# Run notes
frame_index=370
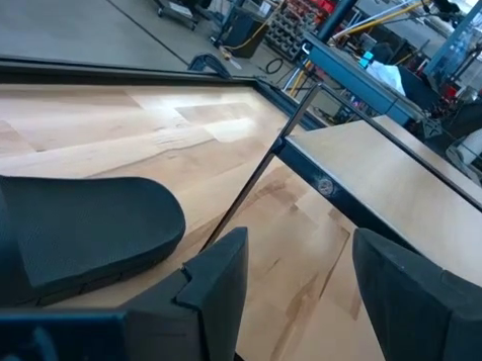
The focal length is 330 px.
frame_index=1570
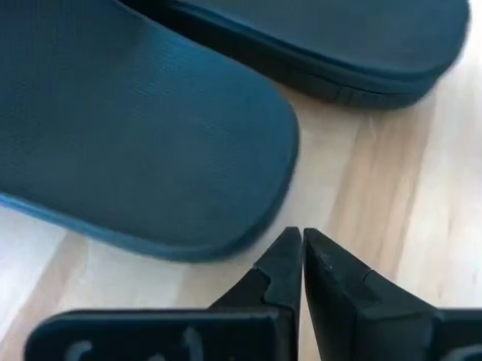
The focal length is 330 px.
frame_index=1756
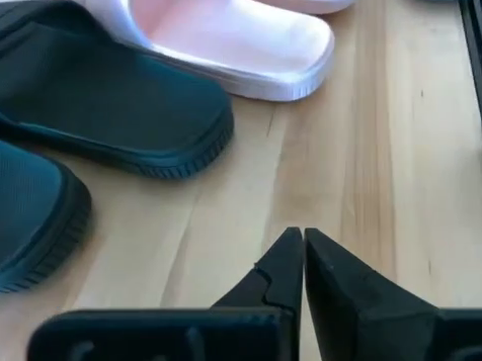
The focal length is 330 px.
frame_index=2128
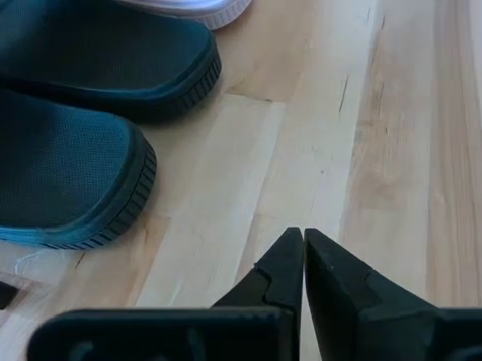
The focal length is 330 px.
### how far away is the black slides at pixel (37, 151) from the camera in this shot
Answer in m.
0.192 metres

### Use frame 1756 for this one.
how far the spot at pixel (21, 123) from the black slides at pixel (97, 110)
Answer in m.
0.046 metres

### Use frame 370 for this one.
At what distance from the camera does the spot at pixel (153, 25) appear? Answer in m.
3.278 metres

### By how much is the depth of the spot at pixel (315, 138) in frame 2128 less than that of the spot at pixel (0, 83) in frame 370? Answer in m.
0.129 metres

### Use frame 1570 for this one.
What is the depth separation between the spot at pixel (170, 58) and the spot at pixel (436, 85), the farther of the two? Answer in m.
0.032 metres

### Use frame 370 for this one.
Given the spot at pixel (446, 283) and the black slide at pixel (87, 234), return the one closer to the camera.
the spot at pixel (446, 283)

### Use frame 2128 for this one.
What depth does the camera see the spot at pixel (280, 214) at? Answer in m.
0.181 metres

